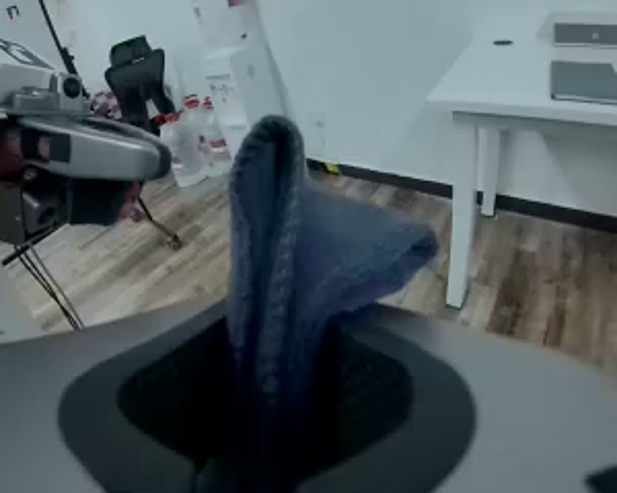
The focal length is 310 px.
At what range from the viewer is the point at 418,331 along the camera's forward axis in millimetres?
91

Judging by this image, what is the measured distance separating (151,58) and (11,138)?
2076 mm

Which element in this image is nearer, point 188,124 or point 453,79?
point 453,79

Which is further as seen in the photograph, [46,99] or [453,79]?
[453,79]

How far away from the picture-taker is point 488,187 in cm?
113.8

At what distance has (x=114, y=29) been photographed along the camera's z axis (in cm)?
217.7

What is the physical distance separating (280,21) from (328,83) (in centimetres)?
38.4

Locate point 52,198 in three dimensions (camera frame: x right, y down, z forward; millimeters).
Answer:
(-198, -25, 196)

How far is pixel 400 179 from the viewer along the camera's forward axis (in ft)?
4.830

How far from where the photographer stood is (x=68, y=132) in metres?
0.159

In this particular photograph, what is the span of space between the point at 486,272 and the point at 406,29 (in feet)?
3.017

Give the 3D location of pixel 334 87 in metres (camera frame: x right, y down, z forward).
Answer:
(0.134, -0.727, 1.311)

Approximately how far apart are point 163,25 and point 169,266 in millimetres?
1720

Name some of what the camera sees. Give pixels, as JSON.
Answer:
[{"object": "small box", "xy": [591, 29]}]

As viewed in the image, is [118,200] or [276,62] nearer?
[118,200]

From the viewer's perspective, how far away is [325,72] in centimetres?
127.6

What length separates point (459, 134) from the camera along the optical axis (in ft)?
1.985

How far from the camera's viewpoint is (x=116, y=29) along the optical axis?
2.163m
